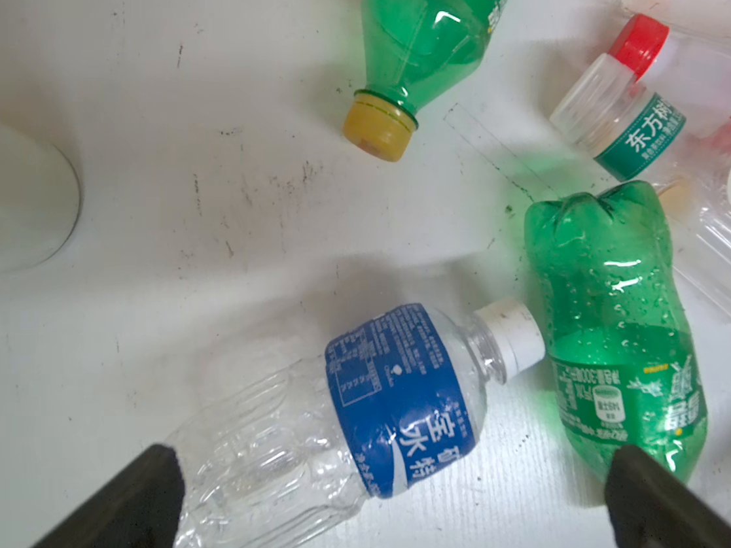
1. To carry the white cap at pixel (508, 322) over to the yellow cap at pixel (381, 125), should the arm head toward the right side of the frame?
No
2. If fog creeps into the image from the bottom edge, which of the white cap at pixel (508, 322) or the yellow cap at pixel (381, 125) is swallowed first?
The white cap
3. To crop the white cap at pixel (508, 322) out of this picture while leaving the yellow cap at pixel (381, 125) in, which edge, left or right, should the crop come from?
Right
